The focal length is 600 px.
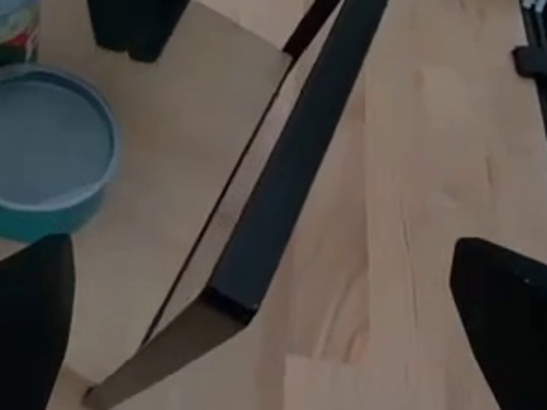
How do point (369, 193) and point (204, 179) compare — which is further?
point (369, 193)

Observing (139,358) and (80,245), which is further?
(80,245)

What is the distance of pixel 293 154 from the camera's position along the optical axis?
13.5 cm

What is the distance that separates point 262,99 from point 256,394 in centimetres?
15.5

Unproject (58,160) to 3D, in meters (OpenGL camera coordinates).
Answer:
(-0.088, 0.018, -0.238)

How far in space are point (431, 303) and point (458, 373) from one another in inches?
1.65

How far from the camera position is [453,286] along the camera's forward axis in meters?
0.114

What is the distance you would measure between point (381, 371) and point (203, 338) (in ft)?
0.751

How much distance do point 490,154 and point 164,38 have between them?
0.276m

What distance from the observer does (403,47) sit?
0.449m

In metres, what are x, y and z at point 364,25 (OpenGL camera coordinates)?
(0.024, 0.049, -0.163)

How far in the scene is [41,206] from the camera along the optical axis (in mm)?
224

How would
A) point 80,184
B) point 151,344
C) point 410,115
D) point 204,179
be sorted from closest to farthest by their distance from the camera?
point 151,344
point 80,184
point 204,179
point 410,115

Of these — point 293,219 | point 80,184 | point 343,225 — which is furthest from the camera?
point 343,225

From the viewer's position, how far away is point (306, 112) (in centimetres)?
14.2

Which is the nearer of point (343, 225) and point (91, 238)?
point (91, 238)

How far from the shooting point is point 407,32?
0.458m

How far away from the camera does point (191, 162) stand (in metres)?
0.299

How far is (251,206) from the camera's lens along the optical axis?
0.410ft

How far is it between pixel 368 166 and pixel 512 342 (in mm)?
304

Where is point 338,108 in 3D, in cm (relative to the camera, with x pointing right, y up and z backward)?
(1.5, 2.4, -14.7)

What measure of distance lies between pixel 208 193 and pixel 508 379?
0.697 ft

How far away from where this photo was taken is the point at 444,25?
0.480m
